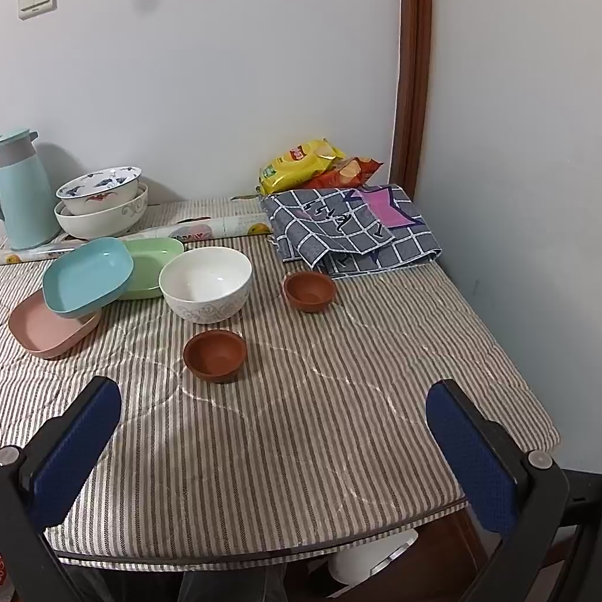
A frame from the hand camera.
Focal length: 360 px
Question: From this photo, how wide is the small brown bowl at (216, 353)? Answer in inches.
Answer: 2.7 inches

Question: What's the depth of the white bowl at (206, 282) in this frame? Answer in inches.
Answer: 19.9 inches

Question: What distance separates the small brown bowl at (216, 353) from the camera? Answer in inches.
Answer: 16.3 inches

Question: Can you tell how far the striped table cover at (310, 456) is from the camera? Answer in inches.
Answer: 12.5 inches

